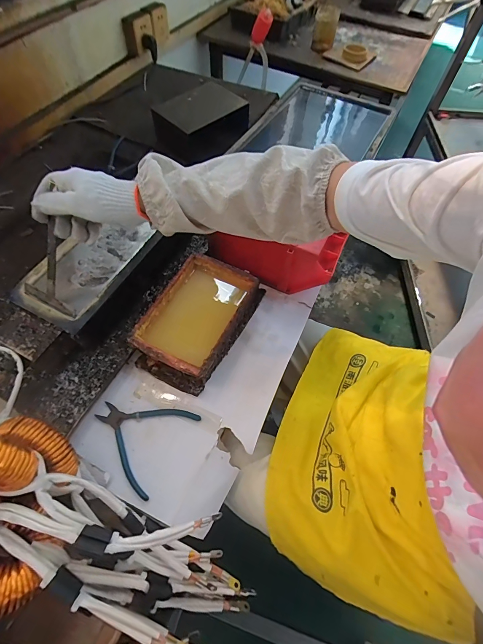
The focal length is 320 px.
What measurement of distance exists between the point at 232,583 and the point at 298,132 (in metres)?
1.19

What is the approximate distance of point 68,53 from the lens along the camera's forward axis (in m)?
0.88

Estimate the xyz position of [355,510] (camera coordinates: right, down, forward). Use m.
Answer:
(0.149, 0.245, 0.413)

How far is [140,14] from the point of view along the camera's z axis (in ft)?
3.36

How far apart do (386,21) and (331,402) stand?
79.11 inches

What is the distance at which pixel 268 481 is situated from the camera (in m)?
0.47

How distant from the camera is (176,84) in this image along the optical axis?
3.477ft

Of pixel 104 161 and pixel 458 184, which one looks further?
pixel 104 161

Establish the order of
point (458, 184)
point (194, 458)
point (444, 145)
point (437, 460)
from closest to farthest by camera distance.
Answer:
point (458, 184) → point (437, 460) → point (194, 458) → point (444, 145)

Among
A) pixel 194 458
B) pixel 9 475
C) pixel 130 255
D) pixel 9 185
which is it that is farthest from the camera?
pixel 9 185

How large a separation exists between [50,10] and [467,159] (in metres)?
1.07

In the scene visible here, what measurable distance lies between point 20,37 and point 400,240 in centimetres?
101.7

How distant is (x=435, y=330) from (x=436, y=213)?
1285 mm

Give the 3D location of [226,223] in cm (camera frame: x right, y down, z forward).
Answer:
(-1.9, -12.0, 38.6)

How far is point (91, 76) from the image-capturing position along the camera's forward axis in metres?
0.96

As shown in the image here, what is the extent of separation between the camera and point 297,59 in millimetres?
1306

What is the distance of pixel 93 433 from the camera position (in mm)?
471

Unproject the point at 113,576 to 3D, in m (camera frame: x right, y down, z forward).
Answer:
(-0.145, 0.289, 0.360)

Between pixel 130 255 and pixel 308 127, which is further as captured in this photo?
pixel 308 127

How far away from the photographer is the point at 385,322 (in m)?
1.51

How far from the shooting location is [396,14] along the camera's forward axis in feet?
5.20

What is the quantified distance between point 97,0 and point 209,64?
633 mm
